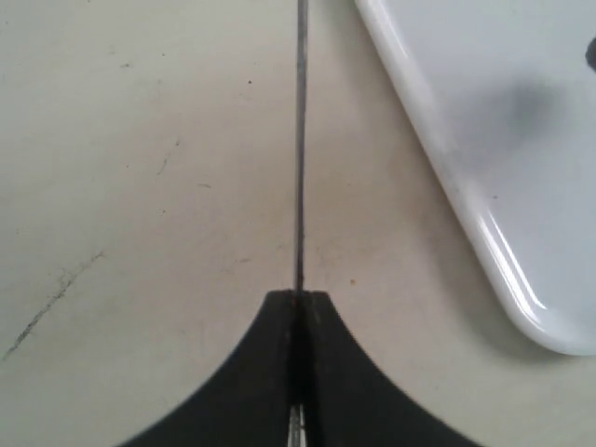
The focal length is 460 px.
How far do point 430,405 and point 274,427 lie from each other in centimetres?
16.5

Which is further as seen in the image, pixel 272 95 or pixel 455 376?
pixel 272 95

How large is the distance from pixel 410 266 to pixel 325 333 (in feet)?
0.454

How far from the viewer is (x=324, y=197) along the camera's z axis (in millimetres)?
235

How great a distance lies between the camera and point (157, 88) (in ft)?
0.855

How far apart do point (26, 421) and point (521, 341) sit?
0.227 meters

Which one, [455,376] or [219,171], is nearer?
[455,376]

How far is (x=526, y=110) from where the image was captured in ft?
0.791

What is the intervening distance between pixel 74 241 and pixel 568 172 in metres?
0.250

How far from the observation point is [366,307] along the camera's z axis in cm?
21.7

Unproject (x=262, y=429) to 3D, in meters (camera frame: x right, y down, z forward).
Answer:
(-0.005, 0.030, 0.061)

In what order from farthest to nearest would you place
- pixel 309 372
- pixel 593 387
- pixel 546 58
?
pixel 546 58
pixel 593 387
pixel 309 372

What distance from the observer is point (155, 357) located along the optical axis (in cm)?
21.6

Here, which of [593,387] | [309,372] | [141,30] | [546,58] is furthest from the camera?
[141,30]

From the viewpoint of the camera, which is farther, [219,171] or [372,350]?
[219,171]

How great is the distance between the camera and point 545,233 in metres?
0.221

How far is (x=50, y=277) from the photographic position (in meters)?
0.230

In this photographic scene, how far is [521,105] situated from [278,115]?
128mm

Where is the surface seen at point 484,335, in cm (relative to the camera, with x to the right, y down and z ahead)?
(8.6, 6.1, 21.0)

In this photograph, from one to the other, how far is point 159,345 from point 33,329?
62 mm

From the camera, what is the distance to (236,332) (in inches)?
8.55

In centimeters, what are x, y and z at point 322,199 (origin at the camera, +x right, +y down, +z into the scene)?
(1.4, -0.2, 23.5)

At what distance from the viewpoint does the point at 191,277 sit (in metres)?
0.226
